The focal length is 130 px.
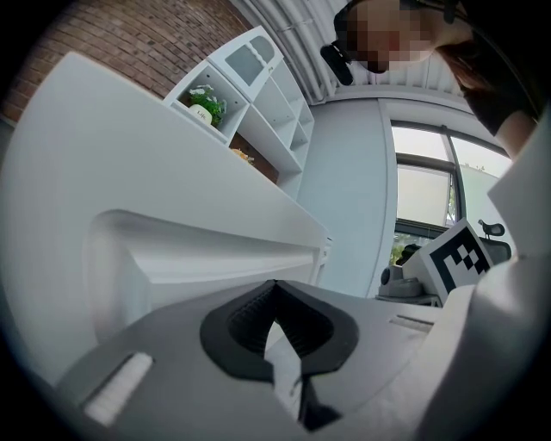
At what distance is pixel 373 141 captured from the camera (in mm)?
1106

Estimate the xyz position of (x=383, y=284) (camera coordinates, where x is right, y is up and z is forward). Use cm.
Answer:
(11.5, -7.1, 10.4)

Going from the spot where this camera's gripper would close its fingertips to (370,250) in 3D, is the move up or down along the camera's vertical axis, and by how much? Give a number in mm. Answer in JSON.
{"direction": "down", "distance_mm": 223}

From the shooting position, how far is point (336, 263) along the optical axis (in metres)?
1.055

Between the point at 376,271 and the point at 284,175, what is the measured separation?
1171mm

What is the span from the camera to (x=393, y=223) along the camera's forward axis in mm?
881

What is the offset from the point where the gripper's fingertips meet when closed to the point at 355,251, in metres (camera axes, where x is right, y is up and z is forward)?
(0.698, -0.235, 0.887)

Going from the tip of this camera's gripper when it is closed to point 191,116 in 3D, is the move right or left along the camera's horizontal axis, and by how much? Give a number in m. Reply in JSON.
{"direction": "left", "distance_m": 0.298}

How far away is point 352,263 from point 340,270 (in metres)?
0.117

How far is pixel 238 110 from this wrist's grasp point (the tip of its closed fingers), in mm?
739

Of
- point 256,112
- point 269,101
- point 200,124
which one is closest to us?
point 200,124

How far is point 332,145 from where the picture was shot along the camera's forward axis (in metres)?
1.335

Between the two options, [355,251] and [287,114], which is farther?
[355,251]

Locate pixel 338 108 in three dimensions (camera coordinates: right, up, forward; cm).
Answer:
(91.8, 155.0, 141.5)

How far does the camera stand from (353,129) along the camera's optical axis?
1.248 metres

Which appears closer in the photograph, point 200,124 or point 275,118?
point 200,124

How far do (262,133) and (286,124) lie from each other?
0.326 m

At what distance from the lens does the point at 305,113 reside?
3.526 ft

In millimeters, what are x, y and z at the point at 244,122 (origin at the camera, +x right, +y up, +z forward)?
(-179, 566, 664)

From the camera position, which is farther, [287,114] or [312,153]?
[312,153]

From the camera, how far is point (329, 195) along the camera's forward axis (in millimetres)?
1226

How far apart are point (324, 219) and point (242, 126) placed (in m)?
1.025

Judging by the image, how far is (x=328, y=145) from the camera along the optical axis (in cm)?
135.9

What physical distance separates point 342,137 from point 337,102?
79.9 centimetres

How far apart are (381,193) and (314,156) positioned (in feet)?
2.735

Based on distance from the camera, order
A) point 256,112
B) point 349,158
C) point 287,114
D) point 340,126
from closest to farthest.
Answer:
point 256,112 → point 287,114 → point 349,158 → point 340,126

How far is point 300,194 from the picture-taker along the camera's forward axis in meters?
1.382
